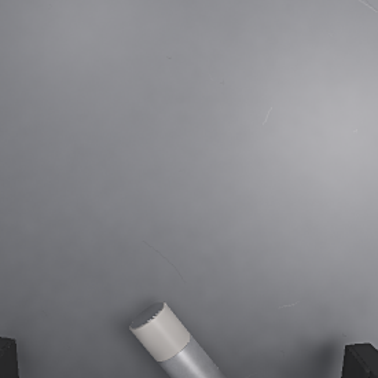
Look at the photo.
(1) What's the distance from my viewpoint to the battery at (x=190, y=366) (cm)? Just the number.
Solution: 15.1
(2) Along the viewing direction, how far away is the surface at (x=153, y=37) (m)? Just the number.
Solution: 0.151
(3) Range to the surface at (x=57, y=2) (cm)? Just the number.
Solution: 14.8
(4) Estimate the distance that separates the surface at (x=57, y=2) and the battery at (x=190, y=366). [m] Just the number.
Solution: 0.125
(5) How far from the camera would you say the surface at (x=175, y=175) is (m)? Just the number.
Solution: 0.157
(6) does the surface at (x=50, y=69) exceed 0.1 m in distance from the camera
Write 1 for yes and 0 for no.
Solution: 1
